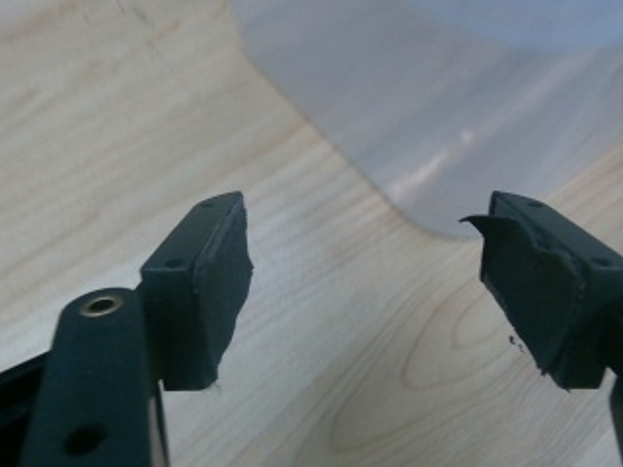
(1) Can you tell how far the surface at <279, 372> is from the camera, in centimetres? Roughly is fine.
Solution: 15 centimetres
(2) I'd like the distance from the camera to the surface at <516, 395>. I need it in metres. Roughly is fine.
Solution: 0.13 metres
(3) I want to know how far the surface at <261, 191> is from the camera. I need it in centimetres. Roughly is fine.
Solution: 18 centimetres
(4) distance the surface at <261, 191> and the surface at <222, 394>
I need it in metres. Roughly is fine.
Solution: 0.08 metres
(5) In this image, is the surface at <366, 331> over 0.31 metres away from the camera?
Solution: Nope
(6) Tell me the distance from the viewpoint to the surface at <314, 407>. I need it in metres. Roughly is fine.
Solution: 0.14 metres
